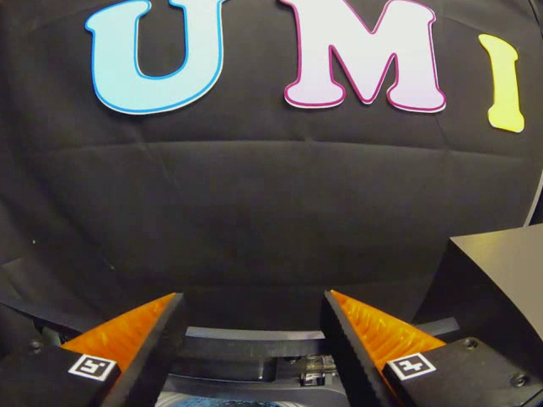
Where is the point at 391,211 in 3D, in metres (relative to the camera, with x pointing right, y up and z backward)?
(0.215, -0.017, -0.463)

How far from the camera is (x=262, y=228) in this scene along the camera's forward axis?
1.544ft

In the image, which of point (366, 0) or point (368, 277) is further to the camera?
point (368, 277)

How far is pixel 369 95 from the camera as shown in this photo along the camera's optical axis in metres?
0.394

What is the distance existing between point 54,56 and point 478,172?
89.9 cm

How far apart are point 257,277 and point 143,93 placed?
42.9 centimetres

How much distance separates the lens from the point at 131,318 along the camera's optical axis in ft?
0.361

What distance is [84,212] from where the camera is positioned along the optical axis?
0.461 metres

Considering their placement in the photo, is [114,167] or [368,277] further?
[368,277]

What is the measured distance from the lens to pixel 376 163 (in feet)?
1.423

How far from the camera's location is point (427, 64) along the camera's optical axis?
36.9 centimetres

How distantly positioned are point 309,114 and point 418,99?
19.9 centimetres

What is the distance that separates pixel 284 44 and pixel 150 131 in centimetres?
27.1

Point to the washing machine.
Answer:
[250,378]

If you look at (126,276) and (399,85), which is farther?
(126,276)

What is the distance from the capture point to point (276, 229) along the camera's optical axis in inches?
18.56

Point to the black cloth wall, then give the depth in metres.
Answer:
(250, 201), 0.455 metres

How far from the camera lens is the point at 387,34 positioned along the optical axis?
352 mm

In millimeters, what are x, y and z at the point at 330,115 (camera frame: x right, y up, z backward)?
(93, 158, -407)
